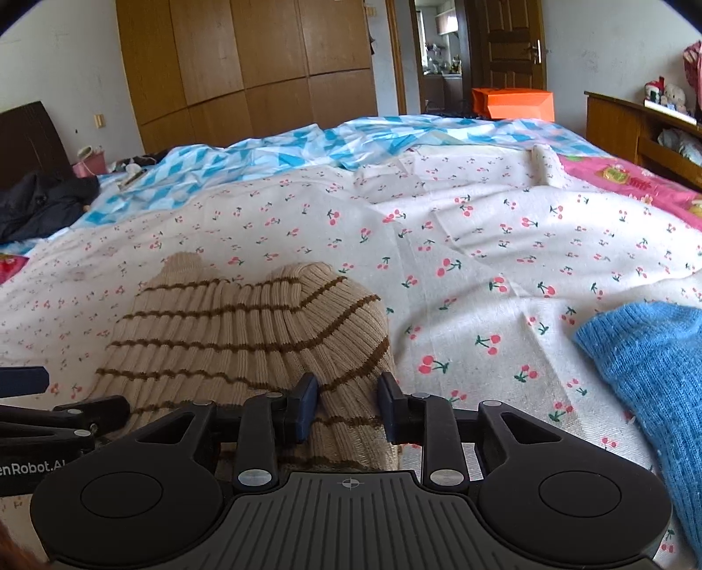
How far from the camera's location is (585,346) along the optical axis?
148mm

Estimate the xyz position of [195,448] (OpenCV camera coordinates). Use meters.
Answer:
(-0.035, 0.033, 0.062)

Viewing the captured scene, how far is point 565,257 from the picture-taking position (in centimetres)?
23.0

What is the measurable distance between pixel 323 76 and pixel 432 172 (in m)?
1.863

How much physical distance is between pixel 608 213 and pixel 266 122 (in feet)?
7.100

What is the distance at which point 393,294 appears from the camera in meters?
0.242

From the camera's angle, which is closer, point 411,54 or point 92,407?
point 92,407

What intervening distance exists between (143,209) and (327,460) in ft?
2.087

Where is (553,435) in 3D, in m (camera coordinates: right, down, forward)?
(0.049, 0.033, 0.064)

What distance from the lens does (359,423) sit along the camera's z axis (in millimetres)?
121

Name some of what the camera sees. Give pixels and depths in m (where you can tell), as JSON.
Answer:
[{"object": "wardrobe", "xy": [246, 65], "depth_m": 1.644}, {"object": "blue knitted garment", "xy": [649, 368]}, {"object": "wooden cabinet", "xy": [635, 127]}]

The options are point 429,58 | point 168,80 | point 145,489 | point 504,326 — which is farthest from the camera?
point 429,58

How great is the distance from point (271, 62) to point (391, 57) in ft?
3.214

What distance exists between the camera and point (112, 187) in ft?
2.774

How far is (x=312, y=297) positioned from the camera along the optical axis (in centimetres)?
17.7

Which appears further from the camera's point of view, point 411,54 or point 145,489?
point 411,54

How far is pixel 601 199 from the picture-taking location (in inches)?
10.30

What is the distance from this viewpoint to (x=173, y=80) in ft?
5.267
